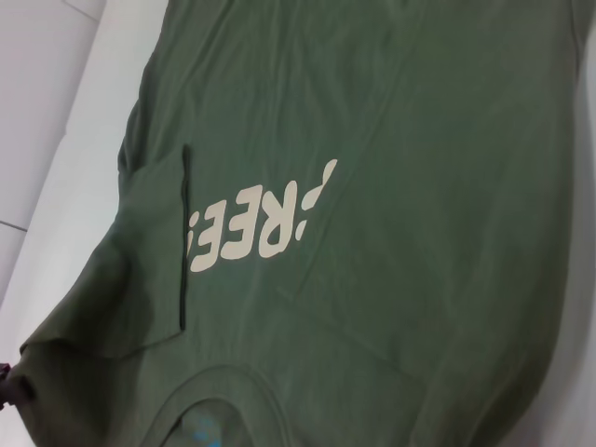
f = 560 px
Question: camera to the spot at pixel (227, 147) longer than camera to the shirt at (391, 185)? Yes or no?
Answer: Yes.

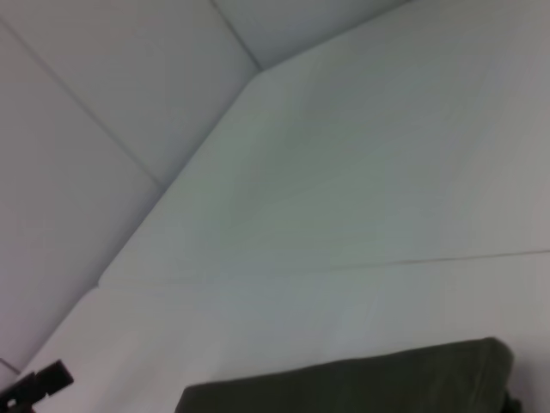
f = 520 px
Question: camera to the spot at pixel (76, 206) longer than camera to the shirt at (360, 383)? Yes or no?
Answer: Yes.

